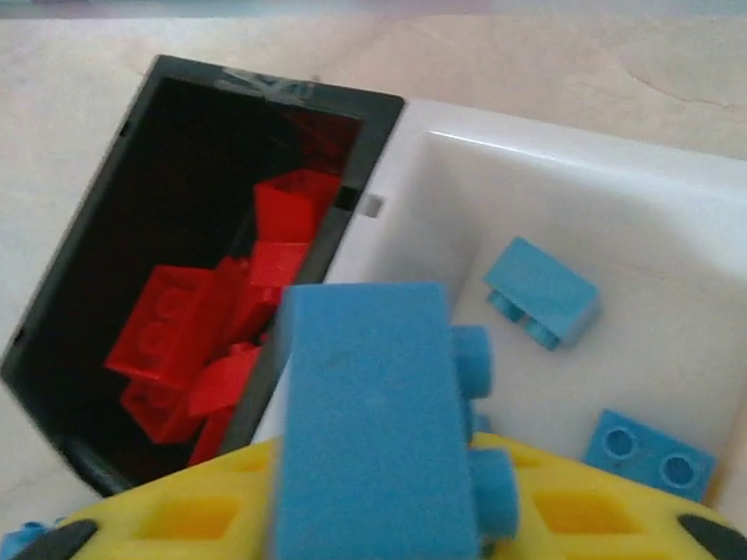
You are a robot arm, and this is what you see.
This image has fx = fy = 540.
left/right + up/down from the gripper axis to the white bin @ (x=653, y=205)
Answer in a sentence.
The alignment correction needed for the white bin @ (x=653, y=205) in the gripper frame is 6.8 cm to the right and 2.6 cm up.
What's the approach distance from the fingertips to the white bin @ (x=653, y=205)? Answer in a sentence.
The fingertips would draw even with the white bin @ (x=653, y=205) after a forward move of 5.7 cm.
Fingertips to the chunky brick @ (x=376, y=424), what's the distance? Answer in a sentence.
The Euclidean distance from the gripper fingertips to the chunky brick @ (x=376, y=424) is 4.0 cm.
